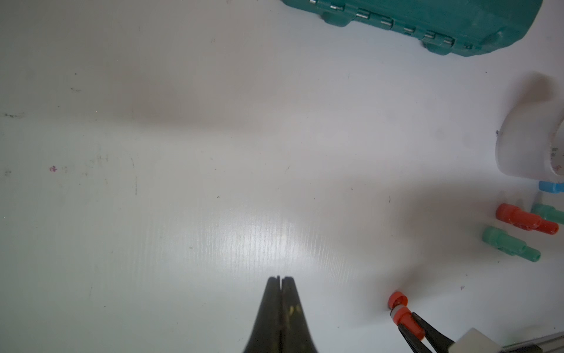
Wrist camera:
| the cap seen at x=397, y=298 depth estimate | 10.9 inches |
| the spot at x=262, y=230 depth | 8.3 inches |
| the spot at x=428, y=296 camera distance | 11.7 inches |
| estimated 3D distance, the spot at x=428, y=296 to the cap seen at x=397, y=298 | 2.4 inches |
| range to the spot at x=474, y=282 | 12.5 inches |
